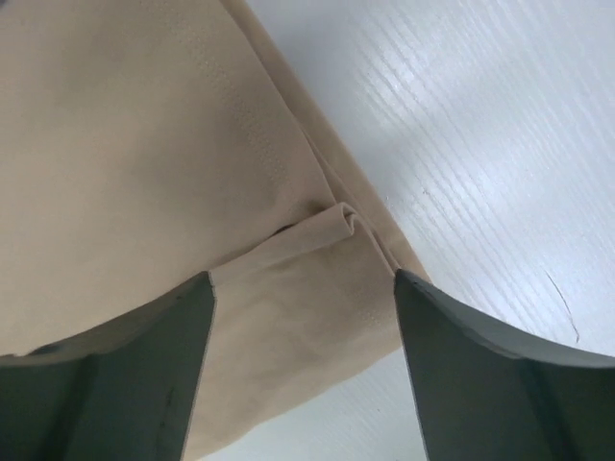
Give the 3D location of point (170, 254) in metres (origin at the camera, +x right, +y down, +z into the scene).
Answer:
(-0.072, 0.010, 0.196)

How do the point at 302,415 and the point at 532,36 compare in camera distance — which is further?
the point at 302,415

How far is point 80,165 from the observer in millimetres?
181

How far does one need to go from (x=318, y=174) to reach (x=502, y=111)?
0.275ft

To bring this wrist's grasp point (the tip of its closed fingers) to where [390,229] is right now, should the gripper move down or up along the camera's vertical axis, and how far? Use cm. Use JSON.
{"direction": "up", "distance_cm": 2.1}

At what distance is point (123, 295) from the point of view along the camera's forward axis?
0.681 feet

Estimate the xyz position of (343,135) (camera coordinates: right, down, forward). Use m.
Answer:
(0.016, -0.045, 0.168)

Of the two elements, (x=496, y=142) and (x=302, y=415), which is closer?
(x=496, y=142)

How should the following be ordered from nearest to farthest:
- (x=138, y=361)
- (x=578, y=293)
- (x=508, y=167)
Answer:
1. (x=138, y=361)
2. (x=508, y=167)
3. (x=578, y=293)

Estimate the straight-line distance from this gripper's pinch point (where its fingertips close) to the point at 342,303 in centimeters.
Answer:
5.8

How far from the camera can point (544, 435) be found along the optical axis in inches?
2.38

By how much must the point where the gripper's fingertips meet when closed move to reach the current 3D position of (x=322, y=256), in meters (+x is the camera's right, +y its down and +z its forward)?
(0.008, -0.007, 0.041)

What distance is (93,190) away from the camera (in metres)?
0.185

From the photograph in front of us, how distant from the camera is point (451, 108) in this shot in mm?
161

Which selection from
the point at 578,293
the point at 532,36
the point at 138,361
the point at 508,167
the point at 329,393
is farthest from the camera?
the point at 329,393

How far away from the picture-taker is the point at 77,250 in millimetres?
199

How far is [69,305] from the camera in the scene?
0.699 ft

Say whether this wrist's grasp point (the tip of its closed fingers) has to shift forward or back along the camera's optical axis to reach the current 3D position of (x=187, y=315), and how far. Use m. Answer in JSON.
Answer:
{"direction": "back", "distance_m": 0.033}

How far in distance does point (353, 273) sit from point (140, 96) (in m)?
0.130

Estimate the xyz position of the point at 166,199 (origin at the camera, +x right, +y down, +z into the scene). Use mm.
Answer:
(-70, -18, 184)

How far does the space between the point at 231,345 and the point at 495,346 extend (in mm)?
168

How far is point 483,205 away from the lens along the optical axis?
17.6 centimetres

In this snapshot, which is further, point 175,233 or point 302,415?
point 302,415

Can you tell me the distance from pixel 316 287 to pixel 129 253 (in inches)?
3.97

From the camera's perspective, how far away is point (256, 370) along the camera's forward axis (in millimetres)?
223

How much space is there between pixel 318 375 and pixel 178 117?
0.159 m

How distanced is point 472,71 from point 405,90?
0.028 meters
